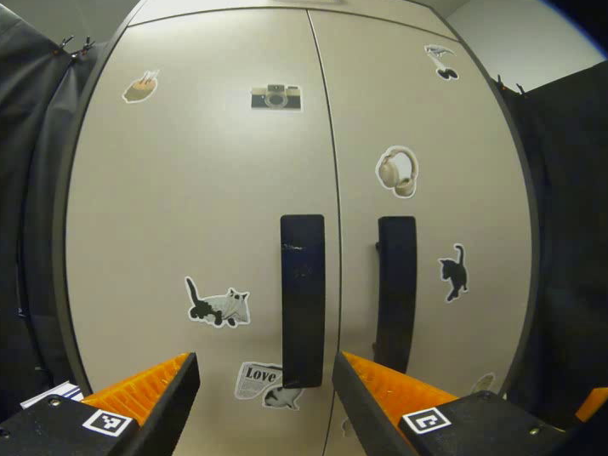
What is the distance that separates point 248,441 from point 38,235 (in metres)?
0.666

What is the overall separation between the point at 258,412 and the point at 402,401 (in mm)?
162

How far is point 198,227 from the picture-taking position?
19.9 centimetres

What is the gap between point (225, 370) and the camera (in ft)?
0.612

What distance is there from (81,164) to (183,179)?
114mm

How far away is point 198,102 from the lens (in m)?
0.212

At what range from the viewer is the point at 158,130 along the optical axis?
8.01 inches

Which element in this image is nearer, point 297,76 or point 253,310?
point 253,310

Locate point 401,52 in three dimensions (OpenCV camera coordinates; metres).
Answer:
(0.133, -0.249, 0.258)

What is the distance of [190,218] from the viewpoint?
19.8cm

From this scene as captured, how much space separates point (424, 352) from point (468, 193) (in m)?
0.177

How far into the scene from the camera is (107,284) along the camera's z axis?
18.0 cm

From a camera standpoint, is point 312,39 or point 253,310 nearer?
point 253,310

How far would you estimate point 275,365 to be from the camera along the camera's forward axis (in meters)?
0.193

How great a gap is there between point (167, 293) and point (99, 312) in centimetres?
7.3

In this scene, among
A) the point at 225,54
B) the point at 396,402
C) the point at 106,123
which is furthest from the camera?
the point at 225,54

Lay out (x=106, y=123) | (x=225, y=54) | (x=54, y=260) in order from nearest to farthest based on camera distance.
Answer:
(x=54, y=260) < (x=106, y=123) < (x=225, y=54)

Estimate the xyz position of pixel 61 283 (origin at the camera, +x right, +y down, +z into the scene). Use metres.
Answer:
(-0.216, 0.056, 0.167)

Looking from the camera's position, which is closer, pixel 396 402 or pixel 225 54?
pixel 396 402

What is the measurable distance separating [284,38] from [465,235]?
0.993 ft

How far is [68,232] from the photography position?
0.176 metres

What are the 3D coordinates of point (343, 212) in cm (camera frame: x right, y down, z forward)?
(3.2, -1.4, 21.6)

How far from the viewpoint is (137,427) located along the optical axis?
54mm
